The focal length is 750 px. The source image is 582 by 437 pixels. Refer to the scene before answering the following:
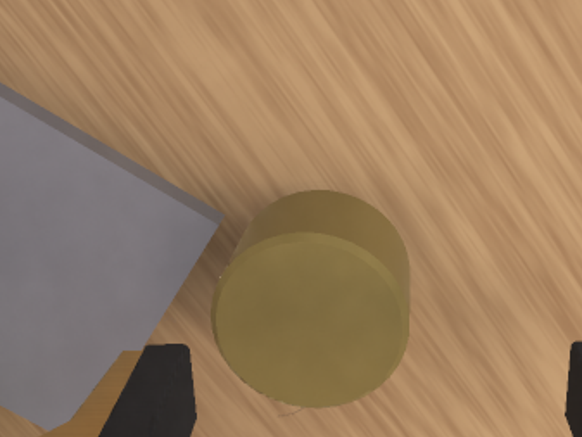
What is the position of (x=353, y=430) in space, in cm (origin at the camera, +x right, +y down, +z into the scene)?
(1.6, 5.4, 19.4)

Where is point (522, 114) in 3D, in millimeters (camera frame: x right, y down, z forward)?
(50, -22, 155)

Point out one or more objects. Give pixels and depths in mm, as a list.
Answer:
- tile (6, 242): 180 mm
- cylinder (315, 301): 151 mm

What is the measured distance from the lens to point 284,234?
5.81 inches

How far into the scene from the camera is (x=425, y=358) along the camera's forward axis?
0.182 m

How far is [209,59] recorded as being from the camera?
161 millimetres

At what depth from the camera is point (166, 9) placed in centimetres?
15.9

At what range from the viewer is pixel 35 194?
17.4 centimetres

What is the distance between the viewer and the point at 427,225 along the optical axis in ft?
0.553

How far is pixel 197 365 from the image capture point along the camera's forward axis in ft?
0.632

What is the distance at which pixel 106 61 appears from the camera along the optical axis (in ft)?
0.542
